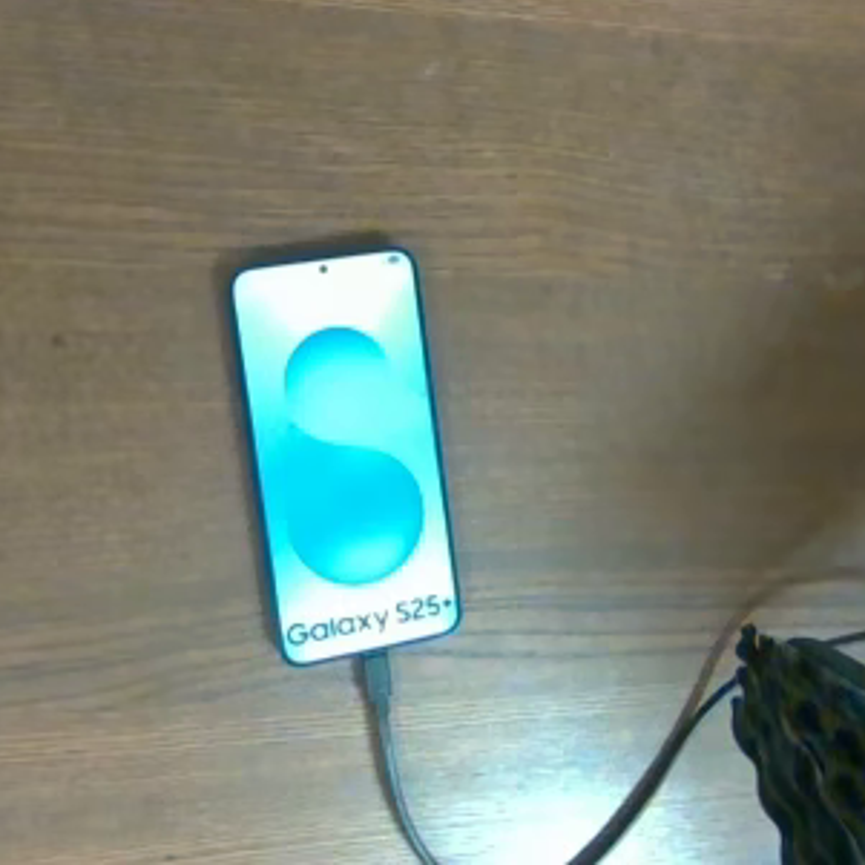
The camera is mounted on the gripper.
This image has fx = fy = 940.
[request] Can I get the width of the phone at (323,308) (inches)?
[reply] Best guess: 2.9 in.
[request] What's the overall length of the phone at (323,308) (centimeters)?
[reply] Best guess, 15.6 cm.
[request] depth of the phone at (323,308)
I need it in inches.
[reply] That's 14.3 in.
